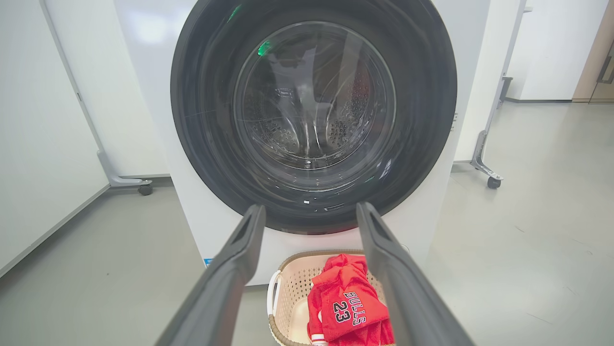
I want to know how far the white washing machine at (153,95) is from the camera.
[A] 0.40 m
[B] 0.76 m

[A] 0.40 m

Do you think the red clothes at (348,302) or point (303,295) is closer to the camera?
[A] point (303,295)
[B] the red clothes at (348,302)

[B] the red clothes at (348,302)

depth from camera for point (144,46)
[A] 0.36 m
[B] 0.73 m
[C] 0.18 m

[A] 0.36 m

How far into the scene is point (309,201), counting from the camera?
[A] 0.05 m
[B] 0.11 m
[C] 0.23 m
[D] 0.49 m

[D] 0.49 m

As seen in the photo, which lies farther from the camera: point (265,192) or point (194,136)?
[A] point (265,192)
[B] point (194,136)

[A] point (265,192)

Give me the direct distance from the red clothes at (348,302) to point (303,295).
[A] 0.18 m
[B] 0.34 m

[A] 0.18 m

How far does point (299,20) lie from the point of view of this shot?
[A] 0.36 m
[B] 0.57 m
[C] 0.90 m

[A] 0.36 m

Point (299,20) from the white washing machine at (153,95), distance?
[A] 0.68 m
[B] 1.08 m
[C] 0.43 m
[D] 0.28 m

[D] 0.28 m

